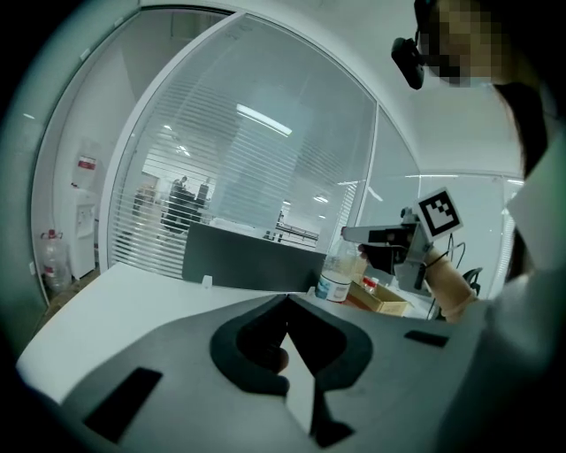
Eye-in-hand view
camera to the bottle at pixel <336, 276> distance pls 8.7 in
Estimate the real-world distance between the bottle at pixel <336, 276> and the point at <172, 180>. 24.8 in
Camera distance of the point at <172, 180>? 16.3 in
